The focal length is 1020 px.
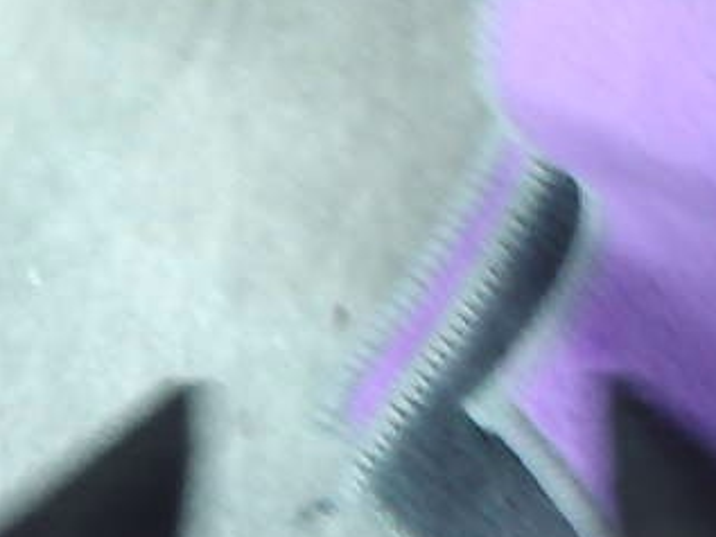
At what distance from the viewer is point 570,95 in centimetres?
15.0

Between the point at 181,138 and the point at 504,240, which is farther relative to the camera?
the point at 181,138

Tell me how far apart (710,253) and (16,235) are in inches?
11.91

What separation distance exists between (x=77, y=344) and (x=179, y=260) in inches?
2.40

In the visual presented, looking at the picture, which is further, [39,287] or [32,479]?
[39,287]

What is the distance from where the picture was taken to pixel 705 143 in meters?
0.130

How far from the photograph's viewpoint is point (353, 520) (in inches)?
8.49

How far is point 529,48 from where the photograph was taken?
0.157 meters

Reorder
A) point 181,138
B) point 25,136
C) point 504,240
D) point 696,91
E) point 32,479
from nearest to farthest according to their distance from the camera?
1. point 696,91
2. point 504,240
3. point 181,138
4. point 32,479
5. point 25,136

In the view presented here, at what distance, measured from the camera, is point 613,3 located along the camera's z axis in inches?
5.66

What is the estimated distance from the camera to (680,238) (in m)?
0.138

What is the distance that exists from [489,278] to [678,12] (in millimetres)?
48

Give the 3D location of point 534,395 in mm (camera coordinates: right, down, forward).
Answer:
(27, 19, 159)

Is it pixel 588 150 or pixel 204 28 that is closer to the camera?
pixel 588 150

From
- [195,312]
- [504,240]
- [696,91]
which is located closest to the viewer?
[696,91]

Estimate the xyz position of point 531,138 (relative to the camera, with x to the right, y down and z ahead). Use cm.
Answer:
(2.7, -2.0, 15.8)

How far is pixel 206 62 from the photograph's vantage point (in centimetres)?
29.5

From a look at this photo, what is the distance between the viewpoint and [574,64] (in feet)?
0.487

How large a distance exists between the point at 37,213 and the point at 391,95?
0.192 metres

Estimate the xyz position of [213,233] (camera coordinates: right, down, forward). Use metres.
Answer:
(-0.039, -0.010, 0.276)

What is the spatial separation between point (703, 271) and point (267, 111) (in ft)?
0.500

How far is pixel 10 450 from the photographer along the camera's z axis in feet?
1.162

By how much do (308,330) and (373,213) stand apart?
0.032 meters
